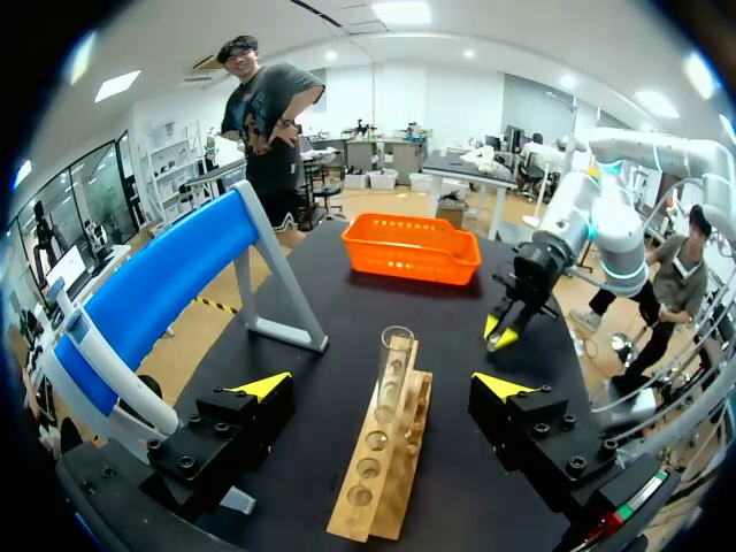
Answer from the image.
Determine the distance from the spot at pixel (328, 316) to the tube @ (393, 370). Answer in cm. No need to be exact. 22
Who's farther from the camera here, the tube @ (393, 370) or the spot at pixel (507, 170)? spot at pixel (507, 170)
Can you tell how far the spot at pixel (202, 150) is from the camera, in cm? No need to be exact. 314
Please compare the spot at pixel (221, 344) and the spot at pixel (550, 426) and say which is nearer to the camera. spot at pixel (550, 426)
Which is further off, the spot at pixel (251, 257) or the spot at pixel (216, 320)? spot at pixel (251, 257)
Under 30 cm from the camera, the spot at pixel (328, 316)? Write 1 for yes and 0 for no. 0
